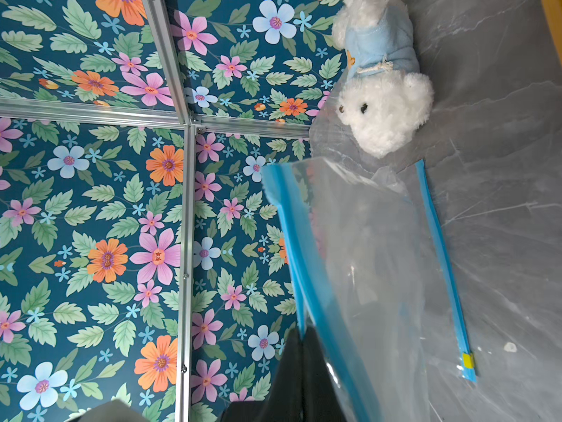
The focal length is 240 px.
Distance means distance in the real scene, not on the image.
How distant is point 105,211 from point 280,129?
0.565 m

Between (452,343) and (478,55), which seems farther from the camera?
(452,343)

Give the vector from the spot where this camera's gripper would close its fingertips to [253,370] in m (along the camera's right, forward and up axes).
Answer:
(-0.084, 0.603, -0.381)

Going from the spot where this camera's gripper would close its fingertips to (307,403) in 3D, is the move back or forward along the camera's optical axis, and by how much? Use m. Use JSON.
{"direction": "back", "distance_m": 0.032}

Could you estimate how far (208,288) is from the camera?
70.9 cm

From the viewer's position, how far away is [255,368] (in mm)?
701

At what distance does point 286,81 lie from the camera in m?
0.621

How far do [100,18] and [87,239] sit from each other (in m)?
0.484

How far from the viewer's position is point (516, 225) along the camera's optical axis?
0.221 metres

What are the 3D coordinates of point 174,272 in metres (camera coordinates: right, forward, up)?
(-0.297, 0.690, -0.160)

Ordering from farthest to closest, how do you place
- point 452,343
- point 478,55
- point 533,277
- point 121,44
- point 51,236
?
point 51,236
point 121,44
point 452,343
point 478,55
point 533,277

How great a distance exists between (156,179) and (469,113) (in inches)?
29.39

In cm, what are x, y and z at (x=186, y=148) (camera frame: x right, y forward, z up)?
(-28.2, 73.1, 17.9)

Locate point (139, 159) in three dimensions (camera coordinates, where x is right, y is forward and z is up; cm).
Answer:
(-41.3, 72.1, 14.3)

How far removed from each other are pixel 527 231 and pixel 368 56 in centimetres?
25.9

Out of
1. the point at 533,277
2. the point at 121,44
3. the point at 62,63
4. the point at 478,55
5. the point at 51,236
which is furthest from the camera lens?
the point at 51,236

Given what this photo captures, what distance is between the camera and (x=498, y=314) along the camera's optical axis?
24.2 cm

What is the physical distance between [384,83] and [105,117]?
0.753 meters

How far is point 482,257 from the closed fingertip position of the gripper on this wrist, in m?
0.274

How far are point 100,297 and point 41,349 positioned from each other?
0.478 ft

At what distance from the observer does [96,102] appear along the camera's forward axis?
0.665 metres

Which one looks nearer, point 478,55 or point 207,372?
point 478,55

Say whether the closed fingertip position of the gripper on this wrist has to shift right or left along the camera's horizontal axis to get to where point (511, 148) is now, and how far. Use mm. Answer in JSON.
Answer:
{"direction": "right", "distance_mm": 228}

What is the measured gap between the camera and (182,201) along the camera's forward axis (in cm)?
70.9

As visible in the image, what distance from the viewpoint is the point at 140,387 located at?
2.068 ft

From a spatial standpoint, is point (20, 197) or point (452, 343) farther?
point (20, 197)

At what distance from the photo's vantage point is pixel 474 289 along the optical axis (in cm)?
26.6
